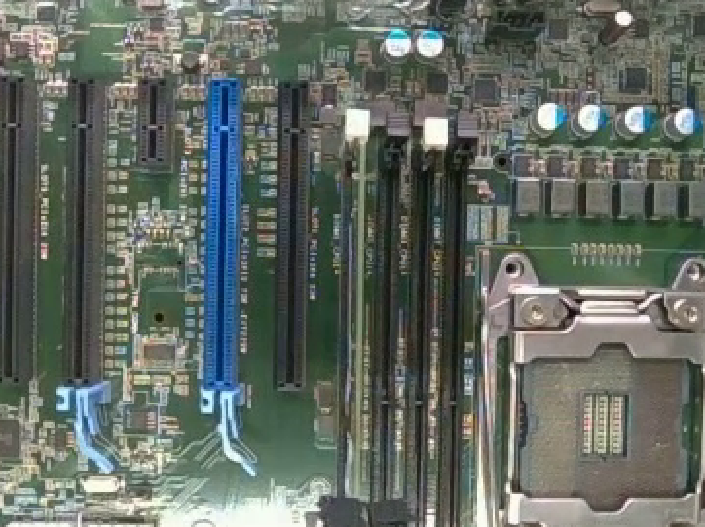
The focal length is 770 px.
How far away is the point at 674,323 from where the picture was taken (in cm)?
23.1

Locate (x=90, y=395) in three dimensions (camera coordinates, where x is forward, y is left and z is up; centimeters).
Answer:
(21.8, 7.5, -3.8)

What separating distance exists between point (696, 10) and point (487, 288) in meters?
0.108

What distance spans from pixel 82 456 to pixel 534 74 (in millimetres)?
179

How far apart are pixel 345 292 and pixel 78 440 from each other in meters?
0.087

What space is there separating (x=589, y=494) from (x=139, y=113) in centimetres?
17.7

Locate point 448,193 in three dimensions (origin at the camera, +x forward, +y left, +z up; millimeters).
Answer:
(232, -29, 21)

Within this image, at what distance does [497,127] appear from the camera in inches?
9.25

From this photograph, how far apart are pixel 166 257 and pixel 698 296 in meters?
0.161

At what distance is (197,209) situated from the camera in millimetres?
231

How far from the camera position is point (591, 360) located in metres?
0.232

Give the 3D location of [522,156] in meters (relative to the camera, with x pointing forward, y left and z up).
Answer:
(0.235, -0.052, 0.032)

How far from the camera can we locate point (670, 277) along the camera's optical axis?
0.237 metres

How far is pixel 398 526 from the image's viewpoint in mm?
135

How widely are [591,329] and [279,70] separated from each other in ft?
0.397

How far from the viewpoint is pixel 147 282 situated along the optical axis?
0.230m

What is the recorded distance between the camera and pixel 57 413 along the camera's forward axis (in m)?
0.228

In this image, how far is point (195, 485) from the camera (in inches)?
9.03
